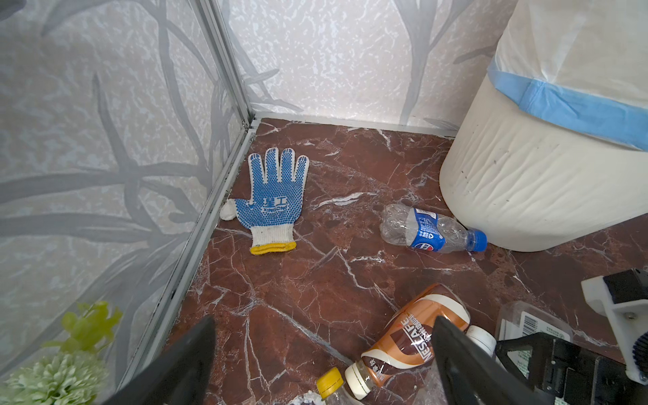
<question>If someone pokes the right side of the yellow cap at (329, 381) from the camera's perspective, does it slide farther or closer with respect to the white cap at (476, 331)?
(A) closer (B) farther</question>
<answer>(B) farther</answer>
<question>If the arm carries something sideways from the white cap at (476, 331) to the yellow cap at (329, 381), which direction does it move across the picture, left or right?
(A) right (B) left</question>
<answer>(B) left</answer>
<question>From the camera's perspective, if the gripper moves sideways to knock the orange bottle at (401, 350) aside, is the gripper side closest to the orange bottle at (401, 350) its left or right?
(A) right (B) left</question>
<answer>(A) right</answer>
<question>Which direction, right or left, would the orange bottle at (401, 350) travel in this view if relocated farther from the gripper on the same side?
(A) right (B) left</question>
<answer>(A) right</answer>
